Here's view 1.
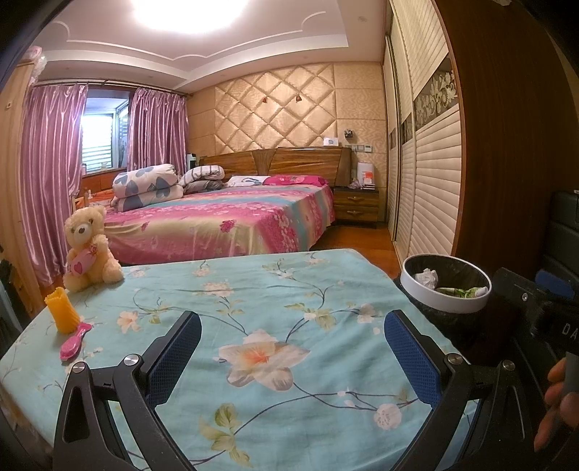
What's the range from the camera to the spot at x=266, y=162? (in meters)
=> 2.65 metres
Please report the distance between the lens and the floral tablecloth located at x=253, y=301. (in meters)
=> 0.37 metres
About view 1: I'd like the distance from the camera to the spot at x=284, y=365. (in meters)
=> 0.23 metres
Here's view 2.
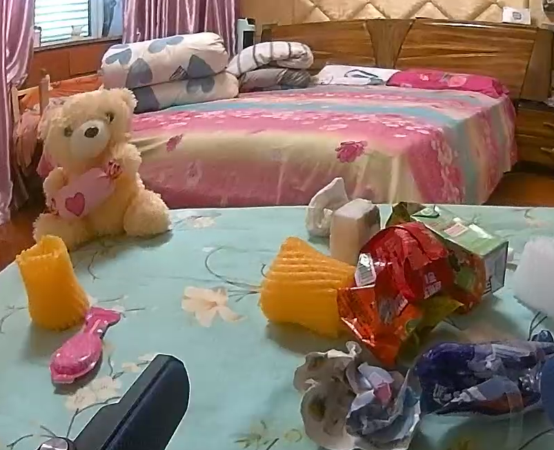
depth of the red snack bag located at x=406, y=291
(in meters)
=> 0.33 metres
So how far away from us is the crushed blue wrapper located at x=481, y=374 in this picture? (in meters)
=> 0.24 metres
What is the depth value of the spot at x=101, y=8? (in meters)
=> 3.01 metres
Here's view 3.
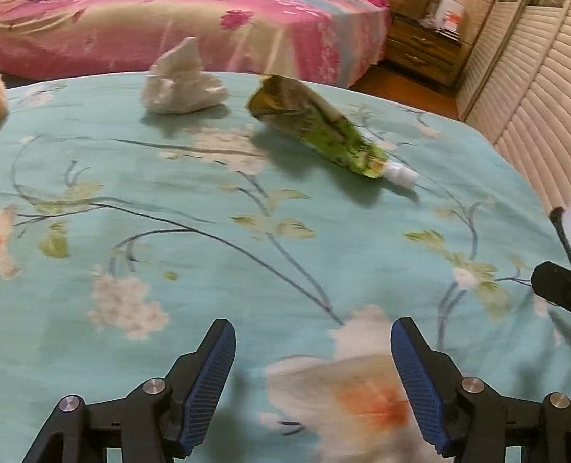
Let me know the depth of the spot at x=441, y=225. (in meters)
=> 0.23 metres
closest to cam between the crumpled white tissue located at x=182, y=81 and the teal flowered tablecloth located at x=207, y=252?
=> The teal flowered tablecloth
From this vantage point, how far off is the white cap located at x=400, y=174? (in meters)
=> 0.24 metres
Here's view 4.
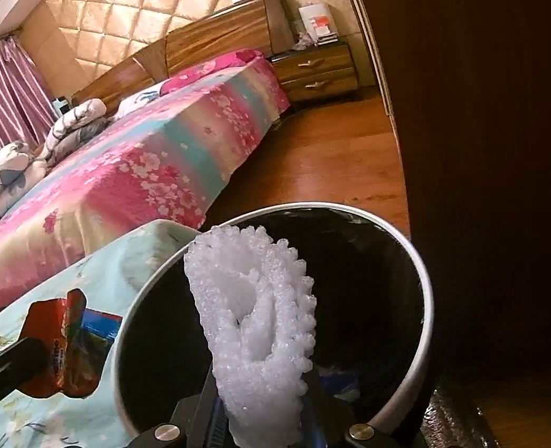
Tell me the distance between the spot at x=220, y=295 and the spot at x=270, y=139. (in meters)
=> 1.70 metres
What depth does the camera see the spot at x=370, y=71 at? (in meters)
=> 2.00 metres
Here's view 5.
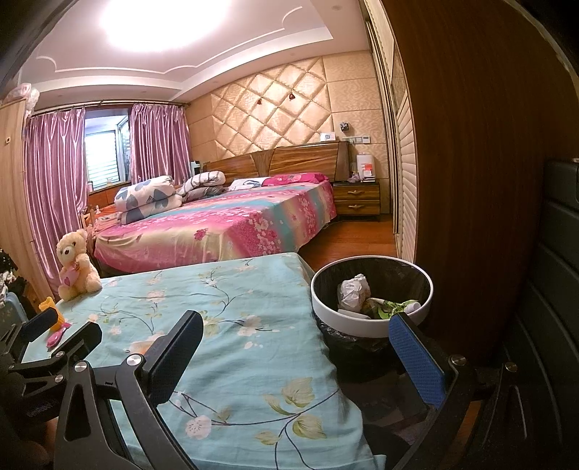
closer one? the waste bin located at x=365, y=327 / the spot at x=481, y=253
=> The waste bin located at x=365, y=327
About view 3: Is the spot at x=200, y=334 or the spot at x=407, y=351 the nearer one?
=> The spot at x=407, y=351
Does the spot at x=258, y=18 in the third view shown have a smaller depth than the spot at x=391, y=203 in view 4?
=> Yes
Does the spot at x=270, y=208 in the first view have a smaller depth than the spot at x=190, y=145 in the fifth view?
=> Yes
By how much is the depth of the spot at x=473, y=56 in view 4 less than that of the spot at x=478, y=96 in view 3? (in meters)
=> 1.25 metres
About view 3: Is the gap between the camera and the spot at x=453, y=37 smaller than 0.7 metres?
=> No
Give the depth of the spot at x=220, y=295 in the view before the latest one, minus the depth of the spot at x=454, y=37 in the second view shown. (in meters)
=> -2.26 metres
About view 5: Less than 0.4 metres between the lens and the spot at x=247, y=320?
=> Yes
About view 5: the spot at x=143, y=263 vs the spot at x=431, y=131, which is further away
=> The spot at x=143, y=263
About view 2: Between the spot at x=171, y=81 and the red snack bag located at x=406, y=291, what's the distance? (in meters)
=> 1.77 metres
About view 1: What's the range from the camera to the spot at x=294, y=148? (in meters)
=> 2.53 metres
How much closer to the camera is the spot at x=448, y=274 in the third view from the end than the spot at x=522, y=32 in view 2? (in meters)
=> 1.92 metres
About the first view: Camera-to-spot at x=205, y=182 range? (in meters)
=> 2.12 metres
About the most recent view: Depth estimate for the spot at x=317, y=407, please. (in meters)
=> 0.18 metres
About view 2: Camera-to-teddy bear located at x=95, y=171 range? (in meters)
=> 0.58 metres
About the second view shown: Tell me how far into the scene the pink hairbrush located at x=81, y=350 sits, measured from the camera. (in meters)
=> 0.36 metres
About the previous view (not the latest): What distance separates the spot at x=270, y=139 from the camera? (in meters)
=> 1.75 metres
